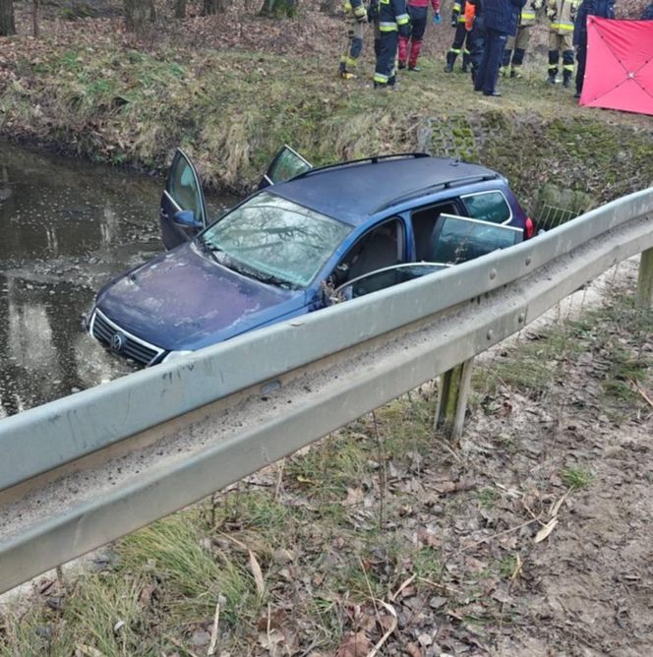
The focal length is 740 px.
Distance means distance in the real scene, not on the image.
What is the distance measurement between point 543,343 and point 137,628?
3179 mm

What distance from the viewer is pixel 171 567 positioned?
2639mm

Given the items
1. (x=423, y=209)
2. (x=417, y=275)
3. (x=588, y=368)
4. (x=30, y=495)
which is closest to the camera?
(x=30, y=495)

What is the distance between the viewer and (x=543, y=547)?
2.87m

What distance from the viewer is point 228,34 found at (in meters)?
17.6

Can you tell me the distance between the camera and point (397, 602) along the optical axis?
101 inches

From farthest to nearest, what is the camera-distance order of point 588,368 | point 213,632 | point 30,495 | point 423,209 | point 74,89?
point 74,89
point 423,209
point 588,368
point 213,632
point 30,495

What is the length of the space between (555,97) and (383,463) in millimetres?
12948

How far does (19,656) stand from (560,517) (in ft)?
6.74

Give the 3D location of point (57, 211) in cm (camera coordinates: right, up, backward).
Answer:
(-393, 170, -1083)

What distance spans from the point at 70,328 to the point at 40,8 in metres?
15.6

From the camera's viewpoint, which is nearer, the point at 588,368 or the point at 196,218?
the point at 588,368

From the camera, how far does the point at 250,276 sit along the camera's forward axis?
5.80m

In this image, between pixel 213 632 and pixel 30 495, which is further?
pixel 213 632

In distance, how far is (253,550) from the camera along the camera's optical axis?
108 inches

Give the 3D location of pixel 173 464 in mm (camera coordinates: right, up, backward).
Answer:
(-425, -379, -2062)

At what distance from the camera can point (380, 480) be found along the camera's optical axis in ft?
10.4

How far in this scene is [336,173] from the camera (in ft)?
22.3

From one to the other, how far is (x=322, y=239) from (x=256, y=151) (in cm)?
701

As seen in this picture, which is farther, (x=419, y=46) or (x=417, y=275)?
(x=419, y=46)

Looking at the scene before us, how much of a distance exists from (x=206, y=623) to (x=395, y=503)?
99cm

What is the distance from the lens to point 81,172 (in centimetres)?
1255

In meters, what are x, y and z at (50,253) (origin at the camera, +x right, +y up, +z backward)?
(-3.46, 0.94, -9.31)
